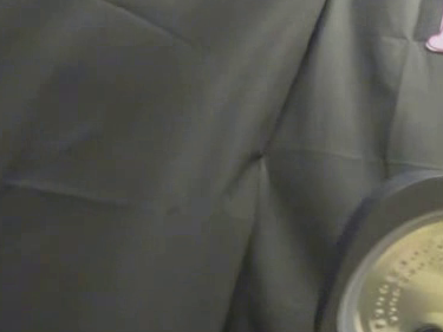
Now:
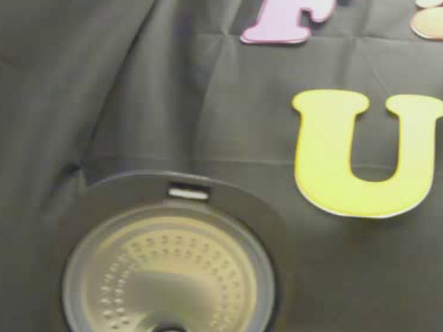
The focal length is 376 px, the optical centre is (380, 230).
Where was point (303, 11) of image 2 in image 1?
out of view
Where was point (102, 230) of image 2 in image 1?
[405, 228]
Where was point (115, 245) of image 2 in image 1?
[409, 244]
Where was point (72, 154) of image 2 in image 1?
[257, 142]
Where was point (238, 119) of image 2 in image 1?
[433, 127]
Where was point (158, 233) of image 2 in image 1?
out of view
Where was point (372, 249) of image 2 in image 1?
out of view
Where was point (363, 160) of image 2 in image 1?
out of view
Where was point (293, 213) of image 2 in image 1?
out of view
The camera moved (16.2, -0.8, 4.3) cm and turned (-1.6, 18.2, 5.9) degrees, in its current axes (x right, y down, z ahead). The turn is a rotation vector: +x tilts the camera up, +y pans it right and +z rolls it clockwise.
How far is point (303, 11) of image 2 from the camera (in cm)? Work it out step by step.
Match in image 1: out of view, so can't triangulate
Estimated depth: about 93.2 cm
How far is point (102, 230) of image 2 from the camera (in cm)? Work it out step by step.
Match in image 1: (405, 228)
Lens distortion: too large to triangulate
Estimated depth: about 26.4 cm
